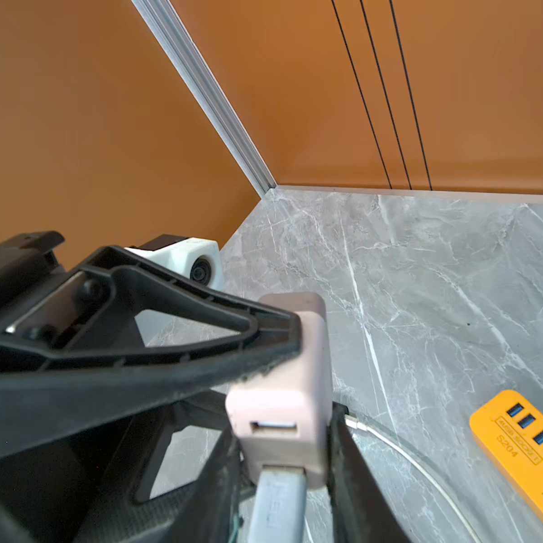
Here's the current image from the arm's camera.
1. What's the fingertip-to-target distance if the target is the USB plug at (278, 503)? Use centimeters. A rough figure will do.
2 centimetres
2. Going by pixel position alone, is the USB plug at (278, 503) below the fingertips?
yes
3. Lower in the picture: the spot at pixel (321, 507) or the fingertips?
the spot at pixel (321, 507)
